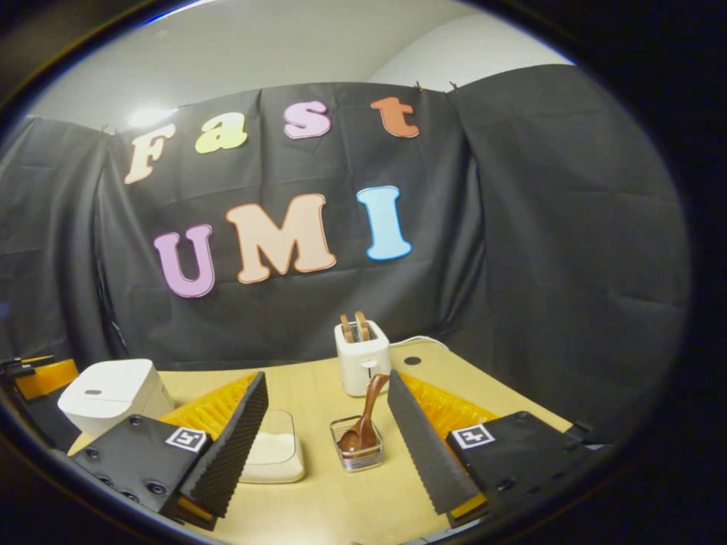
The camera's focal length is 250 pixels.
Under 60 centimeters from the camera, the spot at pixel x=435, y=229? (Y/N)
N

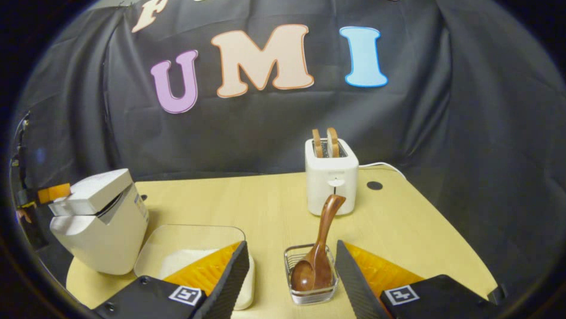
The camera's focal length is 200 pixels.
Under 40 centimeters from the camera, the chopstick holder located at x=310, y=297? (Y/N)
Y

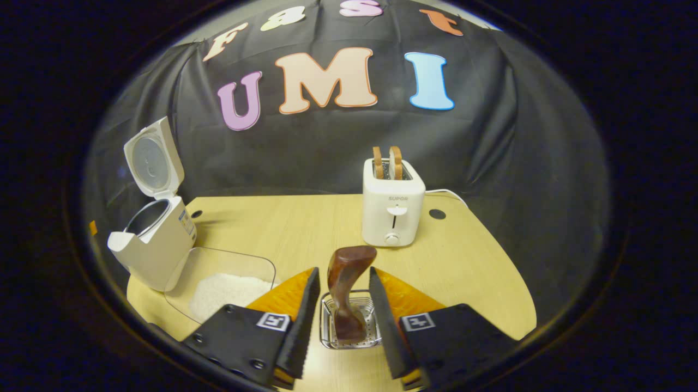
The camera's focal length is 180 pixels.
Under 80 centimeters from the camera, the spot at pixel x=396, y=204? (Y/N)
Y

